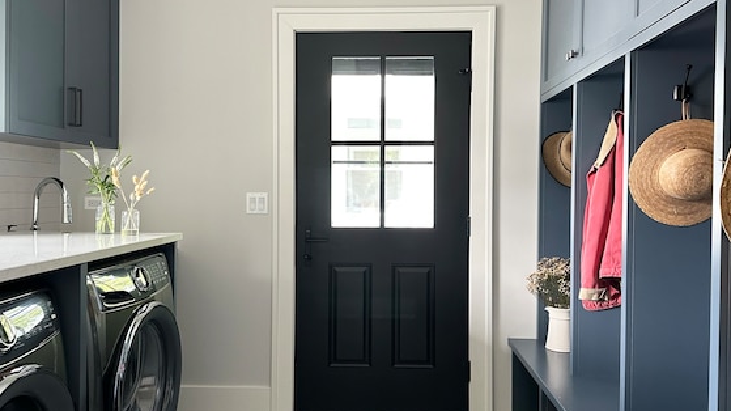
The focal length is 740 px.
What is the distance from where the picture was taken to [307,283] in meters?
3.59

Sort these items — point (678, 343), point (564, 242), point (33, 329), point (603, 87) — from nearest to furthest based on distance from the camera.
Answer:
point (33, 329) < point (678, 343) < point (603, 87) < point (564, 242)

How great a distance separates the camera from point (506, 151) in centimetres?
350

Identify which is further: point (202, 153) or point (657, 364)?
point (202, 153)

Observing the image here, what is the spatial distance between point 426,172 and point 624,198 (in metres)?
1.40

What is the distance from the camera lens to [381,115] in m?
3.55

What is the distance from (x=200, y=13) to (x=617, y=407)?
2535mm

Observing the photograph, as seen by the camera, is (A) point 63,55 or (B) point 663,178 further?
(A) point 63,55

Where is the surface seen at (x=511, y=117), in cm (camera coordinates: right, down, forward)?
(69, -42, 350)

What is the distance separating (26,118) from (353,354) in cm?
179

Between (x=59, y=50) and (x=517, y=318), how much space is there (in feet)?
7.67

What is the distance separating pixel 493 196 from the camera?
3496 mm

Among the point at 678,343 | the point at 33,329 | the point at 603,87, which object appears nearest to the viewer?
the point at 33,329

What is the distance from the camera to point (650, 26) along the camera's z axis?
2030 millimetres

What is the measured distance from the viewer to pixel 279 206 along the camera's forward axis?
354cm

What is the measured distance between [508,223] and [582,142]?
80 centimetres

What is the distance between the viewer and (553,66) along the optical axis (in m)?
3.24

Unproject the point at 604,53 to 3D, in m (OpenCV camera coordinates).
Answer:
(0.80, -0.51, 2.45)

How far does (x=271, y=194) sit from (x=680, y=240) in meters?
1.94

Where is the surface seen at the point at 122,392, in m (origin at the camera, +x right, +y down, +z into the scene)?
(-0.75, 0.58, 2.30)

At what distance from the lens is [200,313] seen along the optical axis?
360 centimetres

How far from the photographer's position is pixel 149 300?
2671mm
